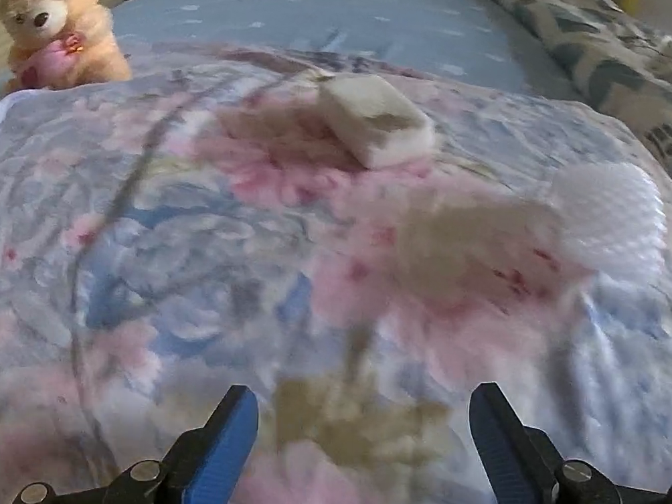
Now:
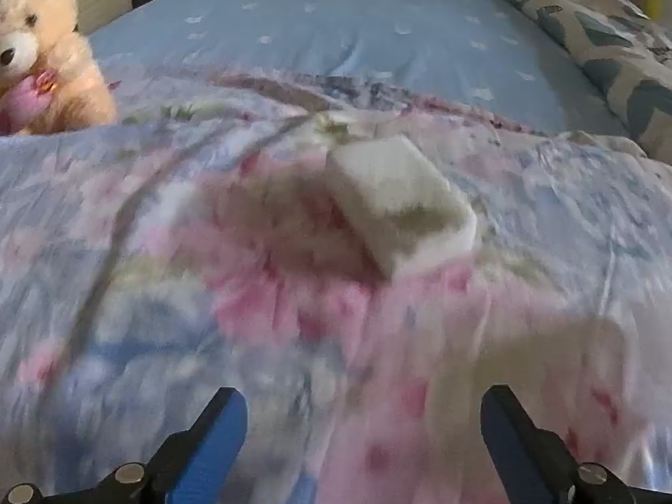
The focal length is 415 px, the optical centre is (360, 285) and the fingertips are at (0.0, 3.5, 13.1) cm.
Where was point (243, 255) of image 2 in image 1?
[253, 154]
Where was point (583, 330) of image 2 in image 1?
[524, 210]
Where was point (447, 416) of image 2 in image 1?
[411, 248]
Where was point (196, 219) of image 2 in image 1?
[214, 133]
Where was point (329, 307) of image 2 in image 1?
[321, 183]
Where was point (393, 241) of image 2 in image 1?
[368, 135]
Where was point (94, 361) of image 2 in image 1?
[131, 222]
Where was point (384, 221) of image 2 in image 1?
[361, 122]
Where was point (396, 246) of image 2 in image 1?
[370, 139]
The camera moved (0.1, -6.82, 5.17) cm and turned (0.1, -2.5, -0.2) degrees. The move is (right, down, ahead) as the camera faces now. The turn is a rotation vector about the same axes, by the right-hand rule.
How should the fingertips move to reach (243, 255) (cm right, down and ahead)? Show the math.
Same point in image 1: (253, 154)
Lens distortion: too large to triangulate
Depth ≈ 20.0 cm
Right of the camera ≈ -5.8 cm
Down from the camera ≈ -1.5 cm
From the fingertips = (right, down, depth) - fingertips = (-5.8, -1.5, 20.0) - (0.0, 3.5, 13.1) = (-5.8, -5.0, 6.9) cm
Is that point where the fingertips would close? no
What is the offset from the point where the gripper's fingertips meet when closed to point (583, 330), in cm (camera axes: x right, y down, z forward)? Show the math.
Same point in image 1: (524, 210)
Lens distortion: too large to triangulate
Depth ≈ 18.4 cm
Right of the camera ≈ 11.1 cm
Down from the camera ≈ 2.2 cm
From the fingertips = (right, down, depth) - fingertips = (11.1, 2.2, 18.4) - (0.0, 3.5, 13.1) = (11.1, -1.3, 5.3) cm
Is that point where the fingertips would close? no
